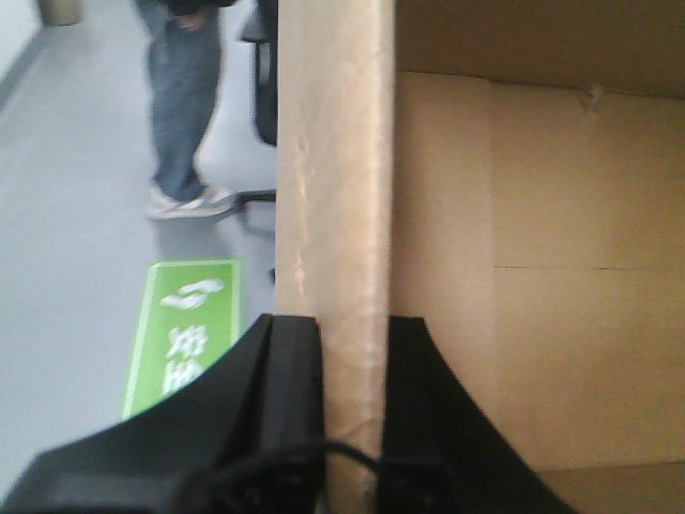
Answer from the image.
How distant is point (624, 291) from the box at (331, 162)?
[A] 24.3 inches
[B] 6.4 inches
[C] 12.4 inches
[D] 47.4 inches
C

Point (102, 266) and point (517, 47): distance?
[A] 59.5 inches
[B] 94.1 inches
A

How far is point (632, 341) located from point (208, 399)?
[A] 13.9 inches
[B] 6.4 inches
A

